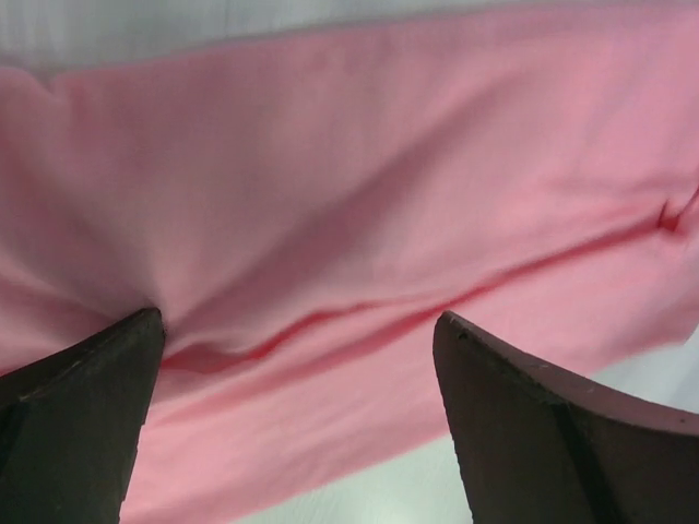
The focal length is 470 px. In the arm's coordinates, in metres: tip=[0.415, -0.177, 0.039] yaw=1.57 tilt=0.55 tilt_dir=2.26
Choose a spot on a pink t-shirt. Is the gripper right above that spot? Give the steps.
Pink t-shirt: pixel (311, 188)
Spot straight below the gripper: (266, 290)
Gap right in the image ~ 0.016 m
Gap up in the image ~ 0.036 m
Image right, in the arm's axes = (cos(yaw), sin(yaw)) = (cos(1.57), sin(1.57)) = (0.001, 1.000)
Image up, in the arm's axes = (-sin(yaw), cos(yaw)) = (-1.000, 0.001)
Move = gap right * image right + gap up * image up = 0.016 * (0.001, 1.000) + 0.036 * (-1.000, 0.001) = (-0.036, 0.016) m
Goal = tip + move = (0.415, -0.177) + (-0.036, 0.016) = (0.379, -0.161) m
Distance to move = sqrt((-0.036)**2 + 0.016**2) = 0.039 m
Lined up (within 0.02 m)? 0.039 >= 0.02, so no
